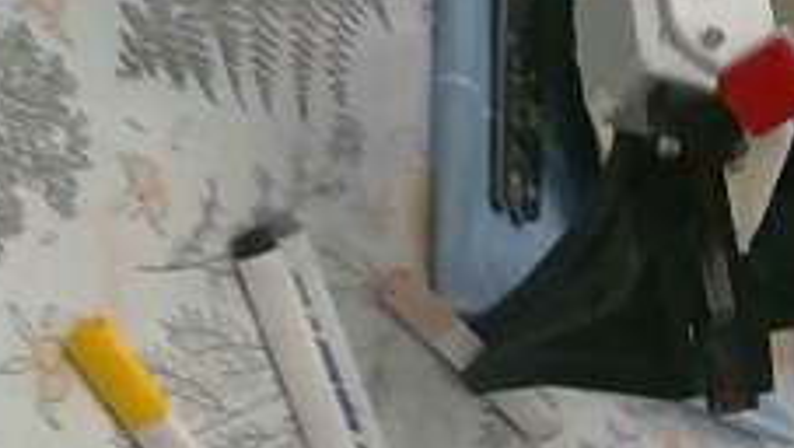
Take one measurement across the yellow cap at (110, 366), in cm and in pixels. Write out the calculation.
Physical size ≈ 3.2 cm
Edge pixels: (79, 323), (153, 425)
Size in pixels = sqrt((153 - 79)^2 + (425 - 323)^2) = 126 px
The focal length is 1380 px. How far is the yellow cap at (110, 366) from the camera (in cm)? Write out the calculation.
Depth = focal length * physical size / size in pixels = 1380 * 3.2 / 126 = 35.0 cm
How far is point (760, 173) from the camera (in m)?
0.369
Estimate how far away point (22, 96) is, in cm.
33.7
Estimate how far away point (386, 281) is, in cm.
45.8
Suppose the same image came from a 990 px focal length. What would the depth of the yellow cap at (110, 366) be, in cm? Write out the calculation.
Depth = focal length * physical size / size in pixels = 990 * 3.2 / 126 = 25.1 cm
